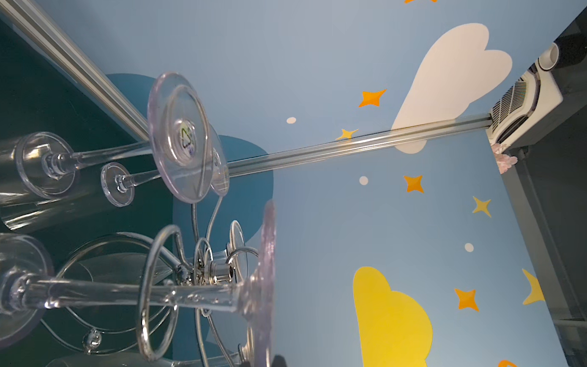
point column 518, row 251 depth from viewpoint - 764 millimeters.
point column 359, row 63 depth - 602 millimeters.
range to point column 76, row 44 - 451 millimeters.
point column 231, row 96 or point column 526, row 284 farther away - Point column 526, row 284.
